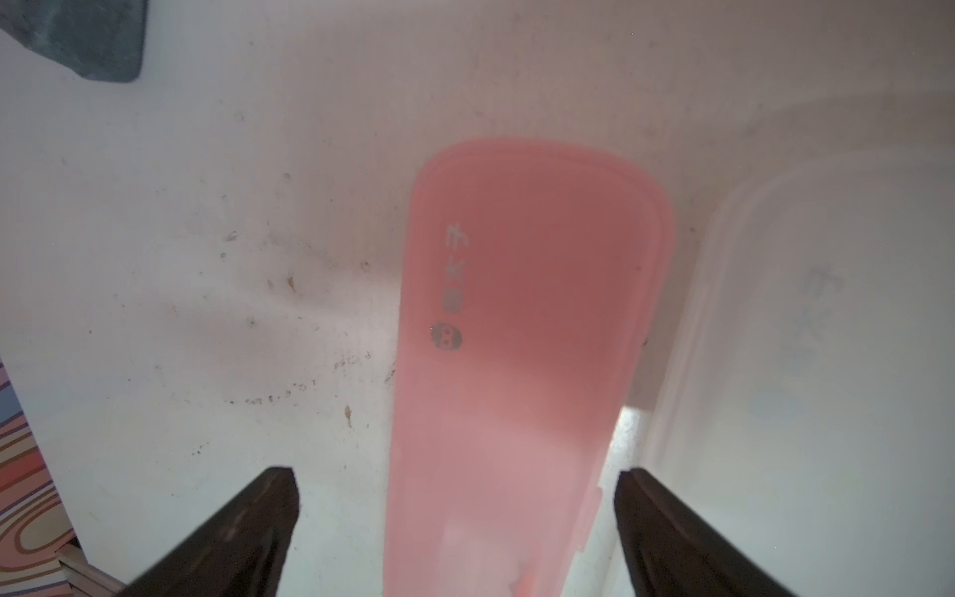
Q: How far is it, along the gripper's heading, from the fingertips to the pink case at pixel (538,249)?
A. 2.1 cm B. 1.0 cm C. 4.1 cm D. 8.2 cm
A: C
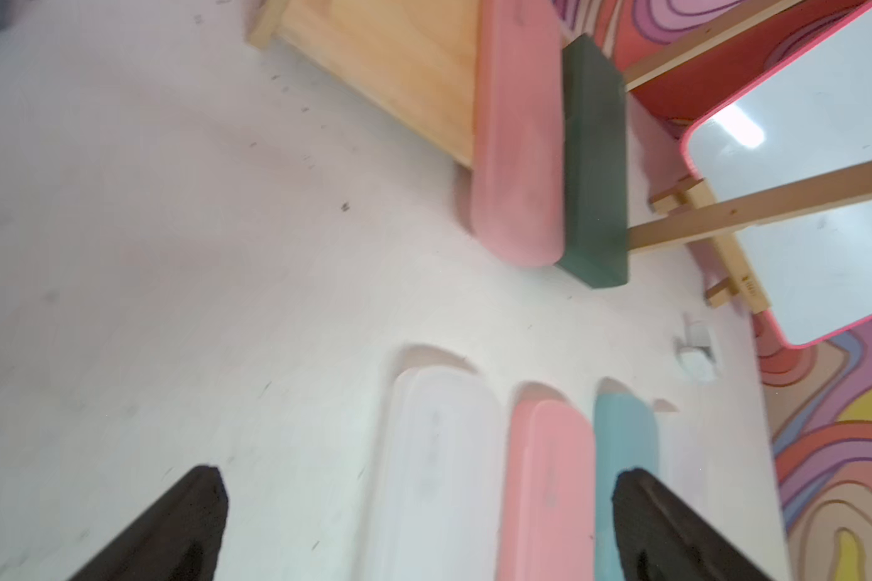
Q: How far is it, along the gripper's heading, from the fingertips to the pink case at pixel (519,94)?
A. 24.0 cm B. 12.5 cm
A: A
